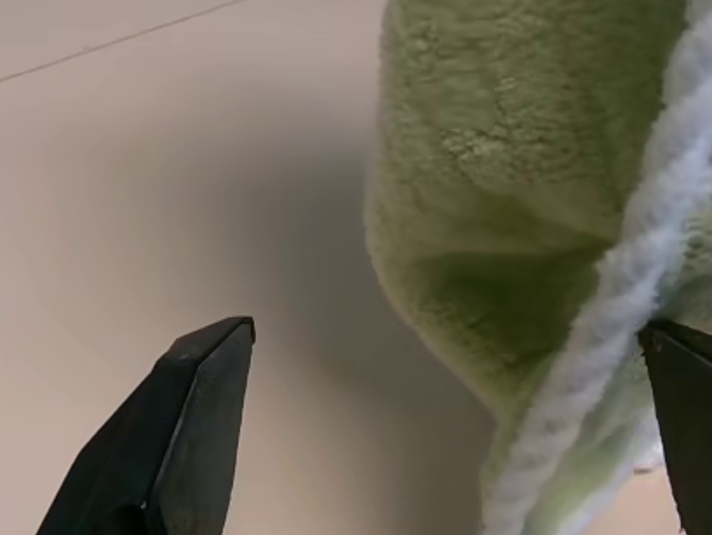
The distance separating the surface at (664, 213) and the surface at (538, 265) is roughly 4.5 cm.
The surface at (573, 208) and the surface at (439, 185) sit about 2.8 cm from each other.
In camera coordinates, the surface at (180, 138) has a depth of 35.8 cm.
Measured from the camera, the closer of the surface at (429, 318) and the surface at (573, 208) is the surface at (573, 208).
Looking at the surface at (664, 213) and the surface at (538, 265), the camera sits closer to the surface at (664, 213).
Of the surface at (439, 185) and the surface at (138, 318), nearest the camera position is the surface at (439, 185).
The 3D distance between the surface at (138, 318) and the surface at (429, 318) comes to 13.1 cm.
